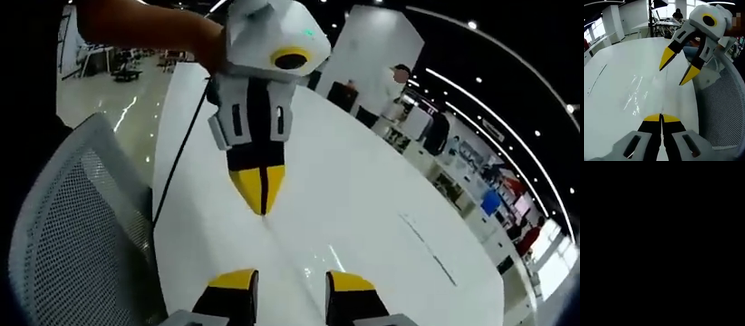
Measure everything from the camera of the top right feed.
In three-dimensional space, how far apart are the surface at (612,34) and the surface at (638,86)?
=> 165 inches
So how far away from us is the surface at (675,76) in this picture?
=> 13 inches
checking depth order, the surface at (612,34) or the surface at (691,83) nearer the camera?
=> the surface at (691,83)
